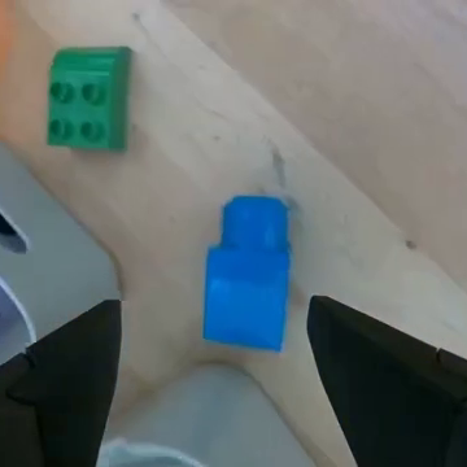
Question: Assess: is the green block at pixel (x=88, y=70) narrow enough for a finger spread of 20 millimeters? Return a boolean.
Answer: false

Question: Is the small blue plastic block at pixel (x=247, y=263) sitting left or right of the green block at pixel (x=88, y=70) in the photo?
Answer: right

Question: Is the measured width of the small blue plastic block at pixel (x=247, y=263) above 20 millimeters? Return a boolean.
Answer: true

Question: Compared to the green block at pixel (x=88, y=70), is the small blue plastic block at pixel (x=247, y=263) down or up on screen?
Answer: down

